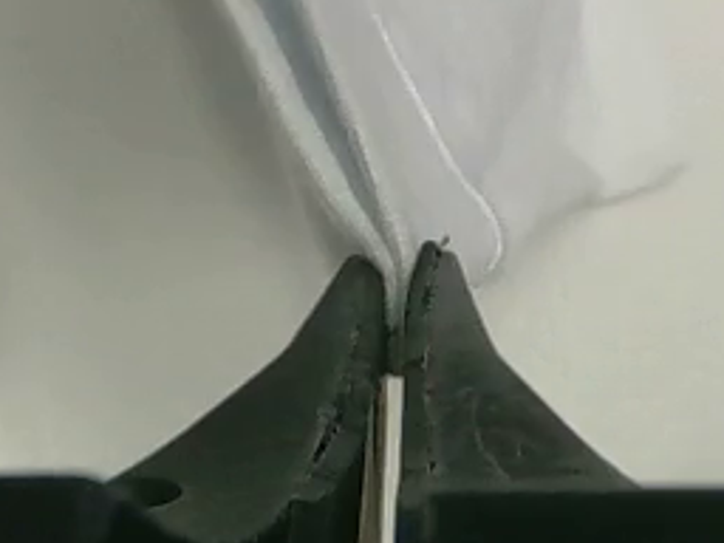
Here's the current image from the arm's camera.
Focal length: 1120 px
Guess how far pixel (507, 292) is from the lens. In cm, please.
Roughly 39.9 cm
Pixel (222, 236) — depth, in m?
Roughly 0.357 m
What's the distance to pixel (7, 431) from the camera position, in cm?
Roughly 32.8 cm
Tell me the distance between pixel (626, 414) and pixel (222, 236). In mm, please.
Roughly 168 mm
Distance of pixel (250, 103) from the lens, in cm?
Roughly 36.3 cm
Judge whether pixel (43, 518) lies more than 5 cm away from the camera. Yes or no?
No
